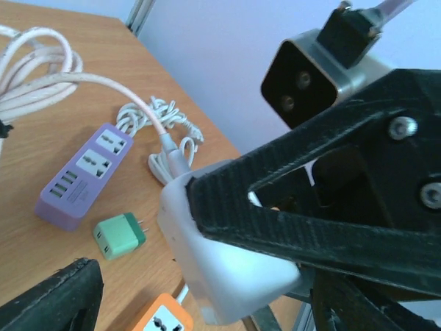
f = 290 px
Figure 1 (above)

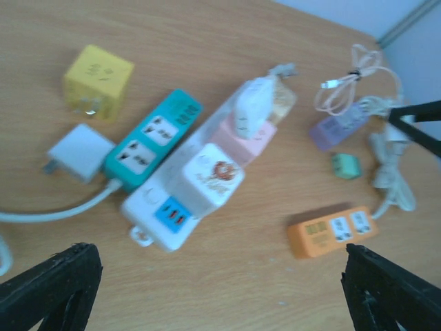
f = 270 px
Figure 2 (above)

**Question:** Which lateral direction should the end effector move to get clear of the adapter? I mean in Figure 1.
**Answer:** right

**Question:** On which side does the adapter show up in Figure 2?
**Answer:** left

